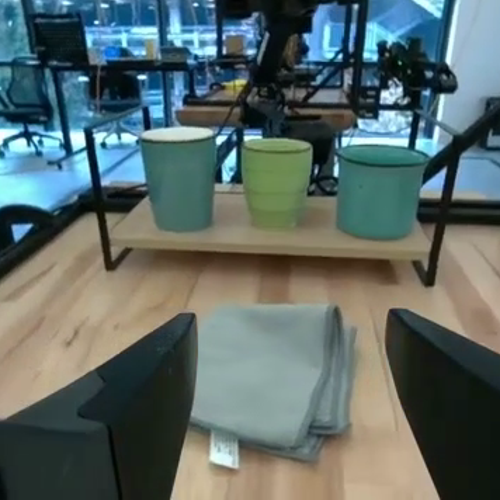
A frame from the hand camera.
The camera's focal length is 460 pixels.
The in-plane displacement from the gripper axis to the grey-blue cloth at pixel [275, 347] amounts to 14 mm to the right and 163 mm down.
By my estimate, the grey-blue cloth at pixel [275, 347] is 406 mm from the camera.
